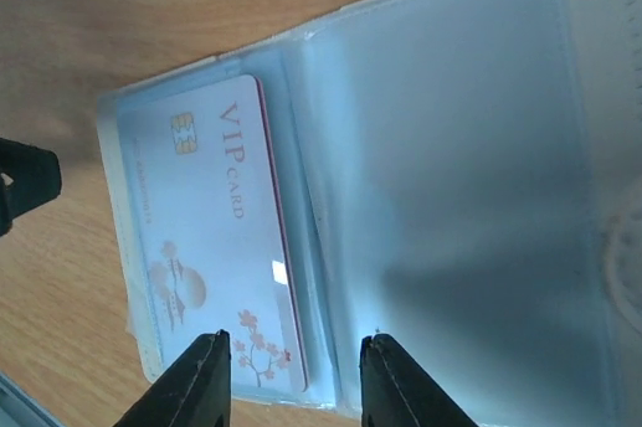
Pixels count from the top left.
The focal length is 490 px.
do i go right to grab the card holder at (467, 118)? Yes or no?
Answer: yes
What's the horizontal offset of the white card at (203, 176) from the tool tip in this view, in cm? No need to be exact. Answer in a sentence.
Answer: Relative to the jaws, the side-to-side position of the white card at (203, 176) is 3 centimetres to the left.
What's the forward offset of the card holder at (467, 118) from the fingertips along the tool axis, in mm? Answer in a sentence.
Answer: Along the gripper's pointing direction, the card holder at (467, 118) lies ahead of the fingertips by 28 millimetres.
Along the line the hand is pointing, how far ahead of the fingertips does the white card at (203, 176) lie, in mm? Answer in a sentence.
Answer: The forward offset of the white card at (203, 176) from the gripper's fingertips along the gripper's pointing direction is 55 millimetres.
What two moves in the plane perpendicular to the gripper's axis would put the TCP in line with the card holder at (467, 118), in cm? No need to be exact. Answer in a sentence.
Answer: Aligning the claw with the card holder at (467, 118) in the end effector's frame takes 4 centimetres to the right and 4 centimetres up.
